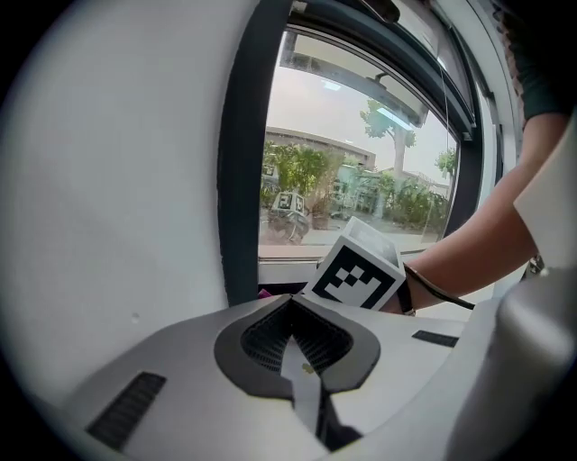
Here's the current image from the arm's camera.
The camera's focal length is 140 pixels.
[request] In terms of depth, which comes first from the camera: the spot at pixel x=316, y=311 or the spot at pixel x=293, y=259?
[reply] That's the spot at pixel x=316, y=311.
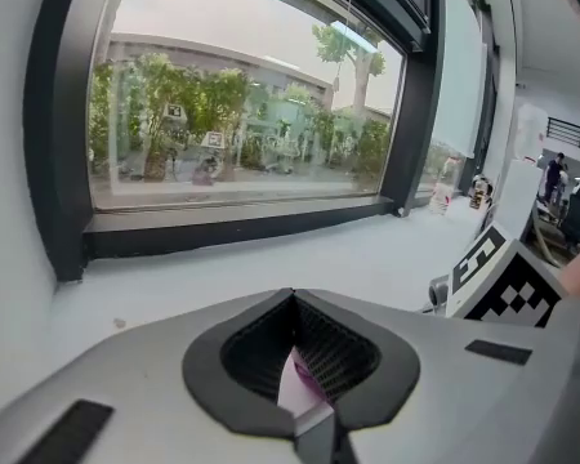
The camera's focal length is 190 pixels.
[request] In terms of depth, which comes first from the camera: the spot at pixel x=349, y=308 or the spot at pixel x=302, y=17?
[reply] That's the spot at pixel x=349, y=308.
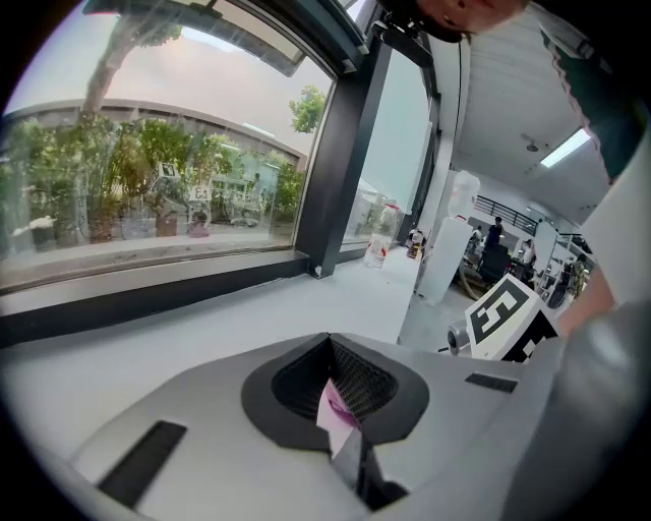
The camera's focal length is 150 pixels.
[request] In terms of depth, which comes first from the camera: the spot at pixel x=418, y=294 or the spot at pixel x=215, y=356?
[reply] That's the spot at pixel x=215, y=356.
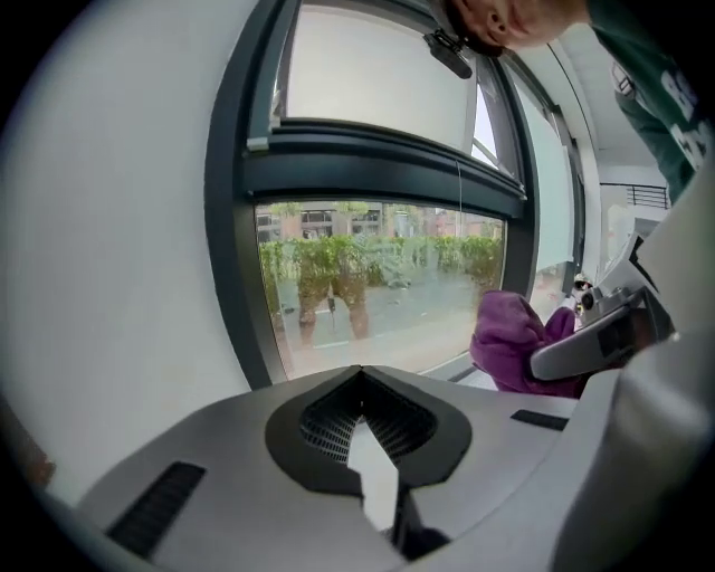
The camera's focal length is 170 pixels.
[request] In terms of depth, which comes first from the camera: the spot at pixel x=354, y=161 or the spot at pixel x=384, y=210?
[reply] That's the spot at pixel x=354, y=161.
